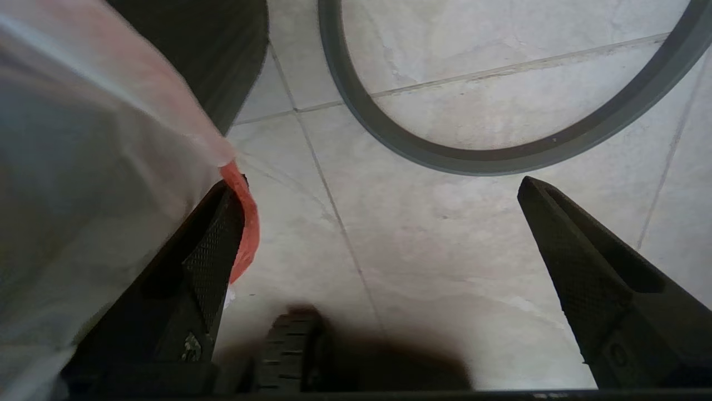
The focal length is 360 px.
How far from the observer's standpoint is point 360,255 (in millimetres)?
419

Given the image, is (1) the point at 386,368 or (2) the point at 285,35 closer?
(2) the point at 285,35

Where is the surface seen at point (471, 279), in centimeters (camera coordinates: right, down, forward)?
(14.2, 9.6, 43.1)

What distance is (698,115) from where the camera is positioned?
275mm

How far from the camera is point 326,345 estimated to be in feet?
1.641

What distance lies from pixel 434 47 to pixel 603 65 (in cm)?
12.4

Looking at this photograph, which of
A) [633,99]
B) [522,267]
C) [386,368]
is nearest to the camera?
[633,99]

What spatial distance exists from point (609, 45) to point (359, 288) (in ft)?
1.156

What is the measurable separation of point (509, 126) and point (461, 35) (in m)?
0.087

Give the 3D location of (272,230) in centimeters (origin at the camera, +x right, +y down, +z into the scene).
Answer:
(-9.2, 3.4, 40.4)

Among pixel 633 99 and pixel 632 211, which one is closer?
pixel 633 99

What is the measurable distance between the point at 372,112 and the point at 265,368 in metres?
0.325

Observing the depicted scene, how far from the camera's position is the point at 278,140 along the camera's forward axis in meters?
0.324

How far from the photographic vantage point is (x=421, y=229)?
1.257ft

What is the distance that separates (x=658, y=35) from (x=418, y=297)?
0.349 meters

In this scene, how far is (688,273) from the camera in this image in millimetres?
393

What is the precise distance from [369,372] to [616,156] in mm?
439

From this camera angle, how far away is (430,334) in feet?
1.711

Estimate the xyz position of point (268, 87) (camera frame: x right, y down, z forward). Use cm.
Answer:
(-7.0, -9.2, 29.3)

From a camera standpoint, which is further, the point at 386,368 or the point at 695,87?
the point at 386,368

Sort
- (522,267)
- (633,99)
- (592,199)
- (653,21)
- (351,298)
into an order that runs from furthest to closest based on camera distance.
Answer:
(351,298), (522,267), (592,199), (633,99), (653,21)

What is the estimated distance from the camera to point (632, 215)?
0.346m

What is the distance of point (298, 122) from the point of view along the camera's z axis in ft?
1.021
